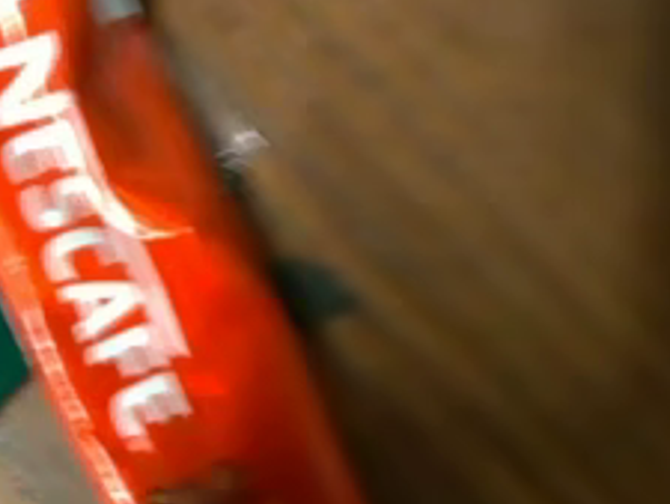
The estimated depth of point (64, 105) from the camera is 111 mm.
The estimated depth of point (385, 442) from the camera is 127 mm.
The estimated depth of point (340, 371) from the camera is 126 mm.
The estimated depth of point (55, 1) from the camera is 113 mm.
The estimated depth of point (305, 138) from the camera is 127 mm.
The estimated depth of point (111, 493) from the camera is 110 mm.
